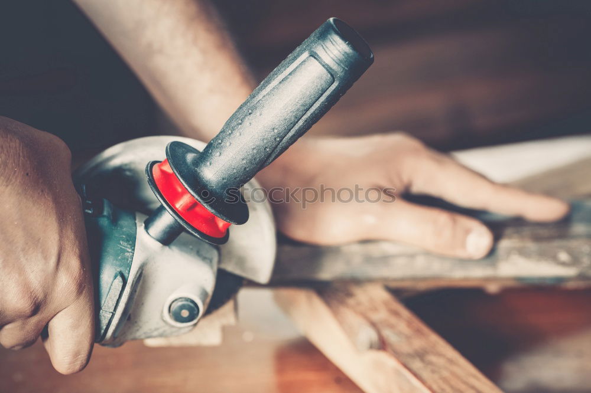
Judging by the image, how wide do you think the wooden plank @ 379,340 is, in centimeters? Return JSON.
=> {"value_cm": 5.0}
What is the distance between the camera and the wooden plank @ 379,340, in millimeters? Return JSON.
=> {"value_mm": 317}
